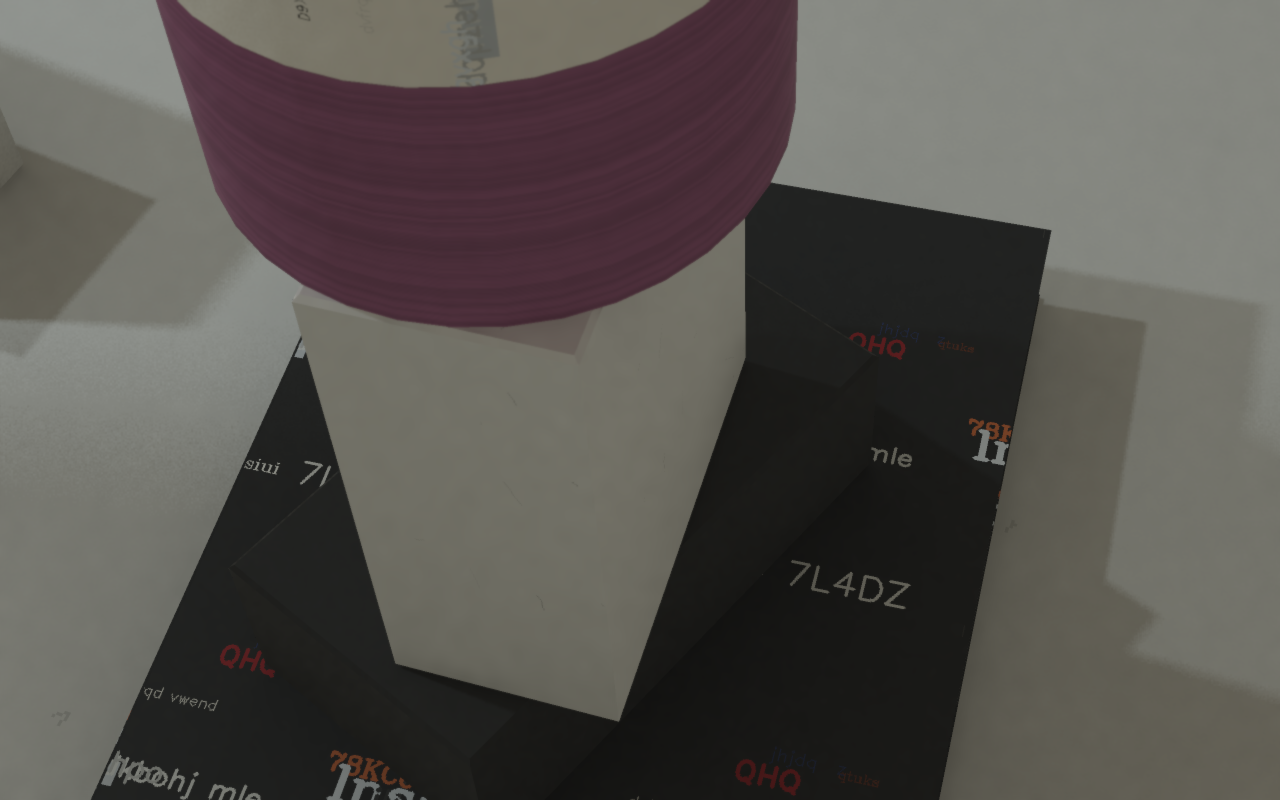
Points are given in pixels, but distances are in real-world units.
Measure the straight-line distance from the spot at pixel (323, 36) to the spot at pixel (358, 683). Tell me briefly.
About 14.3 cm, straight-line.
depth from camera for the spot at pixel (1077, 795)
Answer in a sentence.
It's 36.4 cm away.
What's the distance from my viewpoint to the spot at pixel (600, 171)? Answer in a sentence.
The spot at pixel (600, 171) sits about 22.7 cm away.
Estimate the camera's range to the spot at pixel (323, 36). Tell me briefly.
Estimated at 20.9 cm.
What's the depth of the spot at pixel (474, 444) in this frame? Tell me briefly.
Around 26.2 cm.
